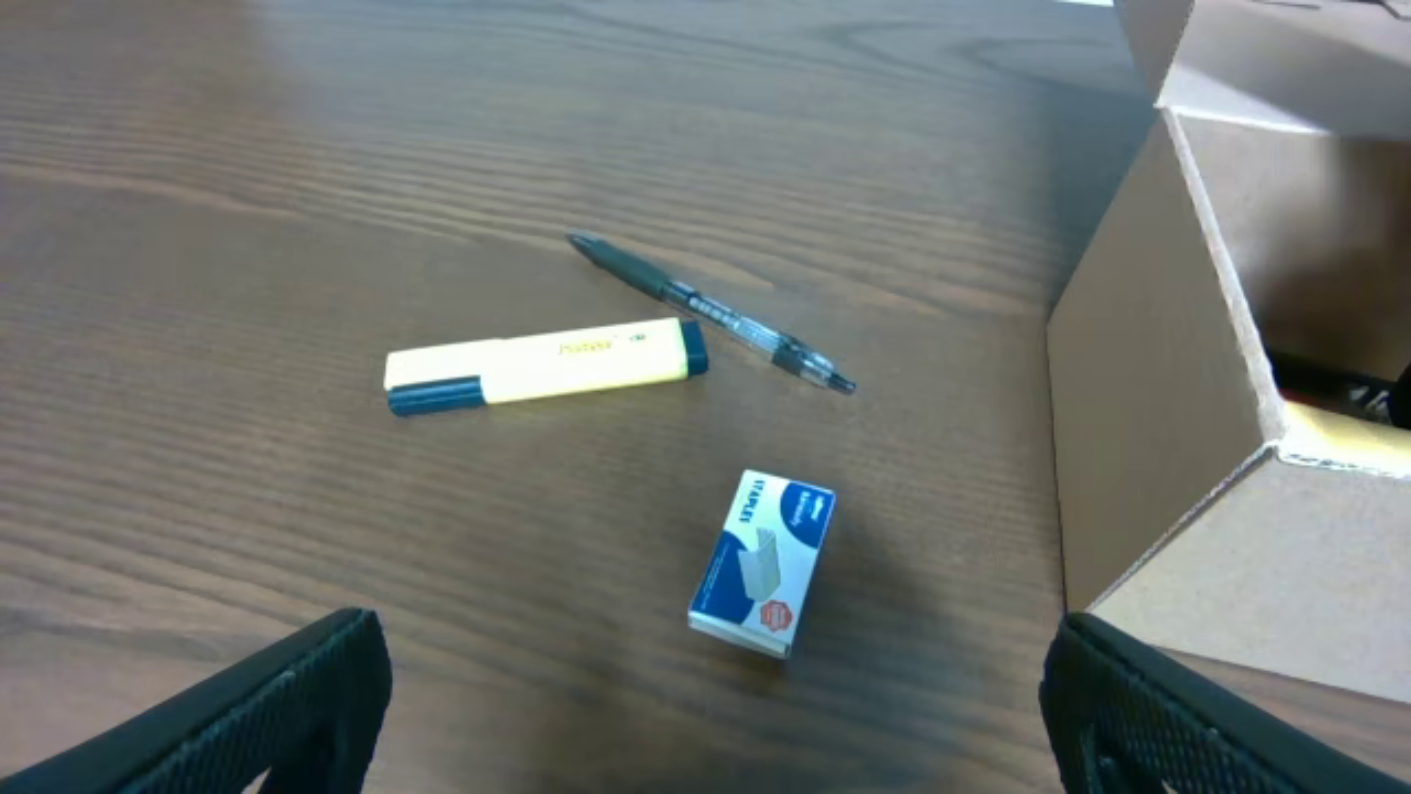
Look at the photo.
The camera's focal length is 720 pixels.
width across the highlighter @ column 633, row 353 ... 0.02 metres
